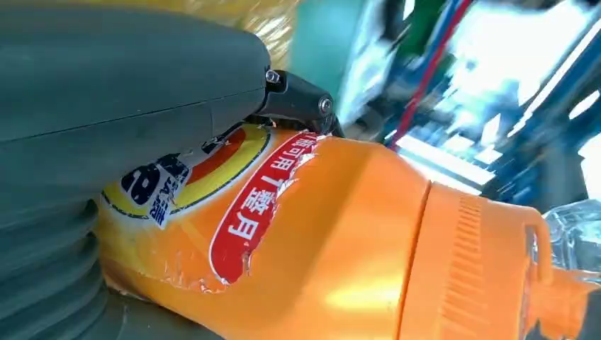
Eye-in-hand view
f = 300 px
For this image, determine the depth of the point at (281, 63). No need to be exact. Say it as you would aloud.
Four hundred eighty-eight millimetres
